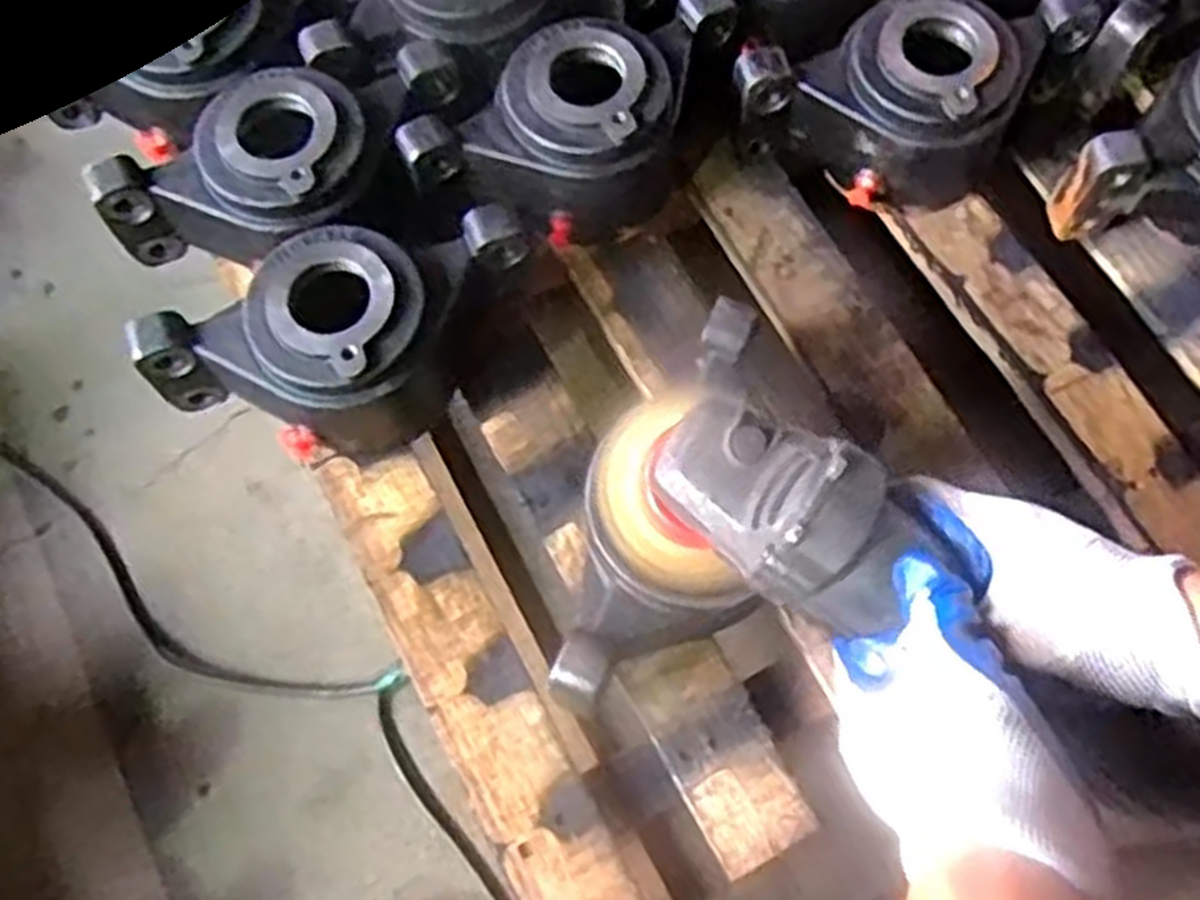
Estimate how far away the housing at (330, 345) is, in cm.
61.2
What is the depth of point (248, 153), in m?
0.606
